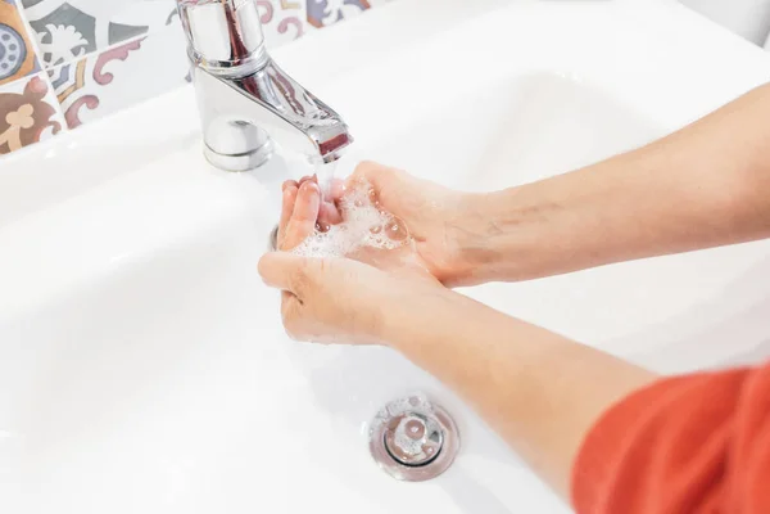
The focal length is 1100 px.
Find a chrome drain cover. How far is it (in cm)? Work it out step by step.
Pixel: (413, 438)
Opposite edges: (371, 425), (456, 451)
Size in the image = sqrt((456 - 371)^2 + (451 - 425)^2) = 89 px
Real size: about 6.3 cm
Depth = focal length * real size / size in the image = 1100 * 6.3 / 89 = 77.9 cm
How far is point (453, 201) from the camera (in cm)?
75.8
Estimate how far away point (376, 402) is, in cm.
80.2
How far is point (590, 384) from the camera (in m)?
0.543
